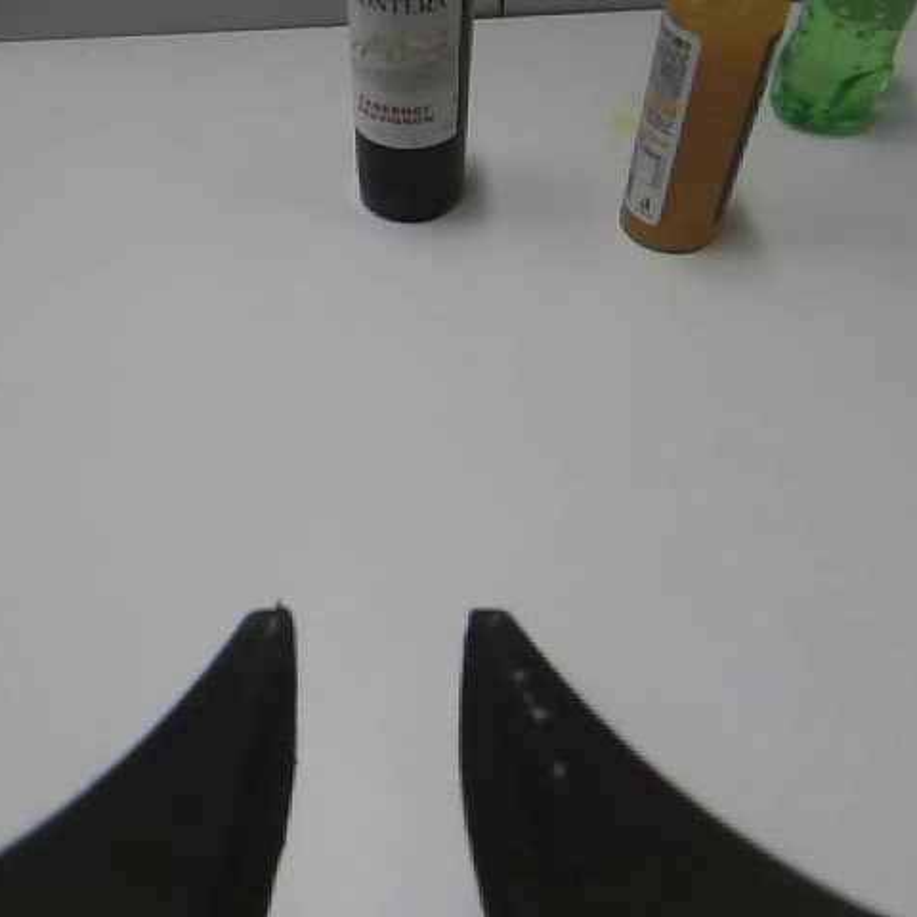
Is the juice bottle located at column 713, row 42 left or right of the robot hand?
right
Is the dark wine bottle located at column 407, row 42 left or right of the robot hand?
right
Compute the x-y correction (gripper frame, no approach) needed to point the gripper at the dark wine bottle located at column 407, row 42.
17 mm right / 88 mm up
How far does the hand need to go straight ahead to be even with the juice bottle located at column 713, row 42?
340 mm
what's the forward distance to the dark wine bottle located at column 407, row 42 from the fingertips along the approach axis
368 mm
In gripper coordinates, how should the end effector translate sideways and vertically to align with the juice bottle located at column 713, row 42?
148 mm right / 86 mm up
